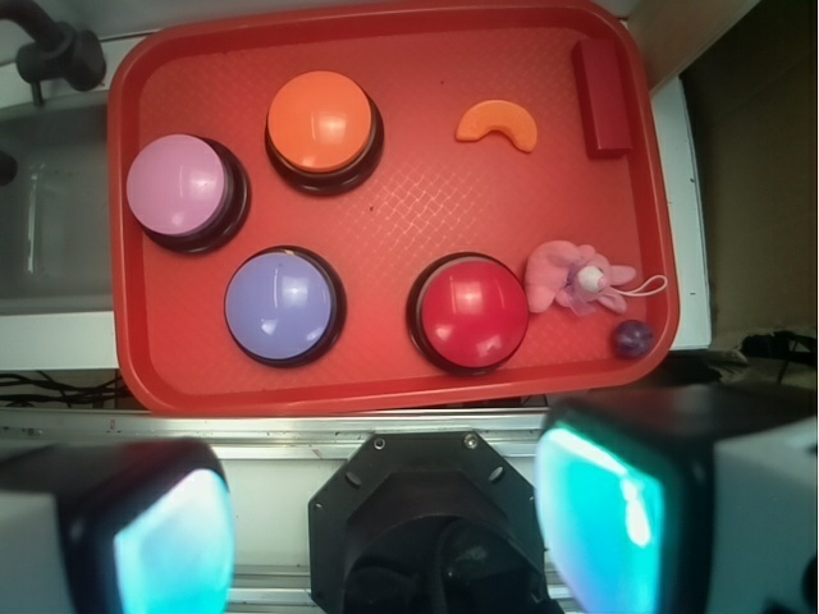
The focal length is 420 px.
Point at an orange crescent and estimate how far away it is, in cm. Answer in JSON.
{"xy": [498, 124], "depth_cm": 31.7}
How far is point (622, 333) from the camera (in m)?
0.304
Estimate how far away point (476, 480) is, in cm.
26.0
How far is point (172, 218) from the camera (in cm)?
29.1
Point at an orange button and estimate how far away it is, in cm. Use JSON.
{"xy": [320, 122], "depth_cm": 29.2}
